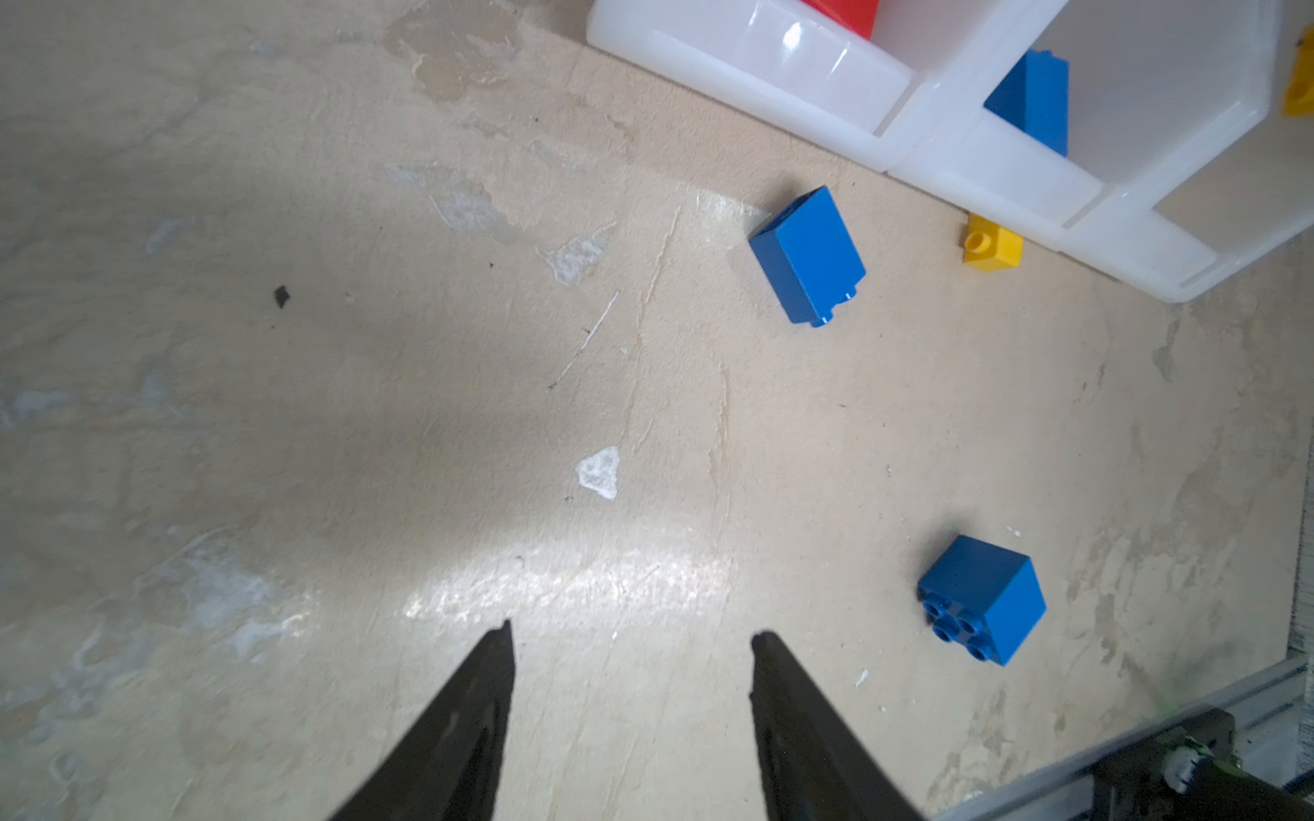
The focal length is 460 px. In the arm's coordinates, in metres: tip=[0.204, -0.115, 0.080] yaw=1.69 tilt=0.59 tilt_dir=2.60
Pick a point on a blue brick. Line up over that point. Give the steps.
Blue brick: pixel (1028, 98)
Spot straight below the gripper: (551, 553)
Error right in the picture ≈ 0.193 m
Error up in the picture ≈ 0.166 m
Picture right, in the arm's axes = (cos(yaw), sin(yaw)) = (cos(1.69), sin(1.69)) = (-0.119, 0.993)
Picture up, in the arm's axes = (-sin(yaw), cos(yaw)) = (-0.993, -0.119)
Move = error right * picture right + error up * picture up = 0.193 * (-0.119, 0.993) + 0.166 * (-0.993, -0.119) = (-0.188, 0.172) m
Target = tip + move = (0.204, -0.115) + (-0.188, 0.172) = (0.016, 0.057) m
Distance to move = sqrt((-0.188)^2 + 0.172^2) = 0.255 m
Lined up before moving (within 0.02 m)? 0.255 >= 0.02, so no
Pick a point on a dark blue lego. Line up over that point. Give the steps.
Dark blue lego: pixel (805, 249)
Spot straight below the gripper: (551, 553)
Error right in the picture ≈ 0.094 m
Error up in the picture ≈ 0.103 m
Picture right, in the arm's axes = (cos(yaw), sin(yaw)) = (cos(1.69), sin(1.69)) = (-0.119, 0.993)
Picture up, in the arm's axes = (-sin(yaw), cos(yaw)) = (-0.993, -0.119)
Move = error right * picture right + error up * picture up = 0.094 * (-0.119, 0.993) + 0.103 * (-0.993, -0.119) = (-0.113, 0.081) m
Target = tip + move = (0.204, -0.115) + (-0.113, 0.081) = (0.091, -0.034) m
Distance to move = sqrt((-0.113)^2 + 0.081^2) = 0.139 m
Lined up before moving (within 0.02 m)? 0.139 >= 0.02, so no
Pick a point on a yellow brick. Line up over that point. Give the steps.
Yellow brick: pixel (992, 249)
Spot straight below the gripper: (551, 553)
Error right in the picture ≈ 0.210 m
Error up in the picture ≈ 0.115 m
Picture right, in the arm's axes = (cos(yaw), sin(yaw)) = (cos(1.69), sin(1.69)) = (-0.119, 0.993)
Picture up, in the arm's axes = (-sin(yaw), cos(yaw)) = (-0.993, -0.119)
Move = error right * picture right + error up * picture up = 0.210 * (-0.119, 0.993) + 0.115 * (-0.993, -0.119) = (-0.139, 0.195) m
Target = tip + move = (0.204, -0.115) + (-0.139, 0.195) = (0.065, 0.080) m
Distance to move = sqrt((-0.139)^2 + 0.195^2) = 0.239 m
Lined up before moving (within 0.02 m)? 0.239 >= 0.02, so no
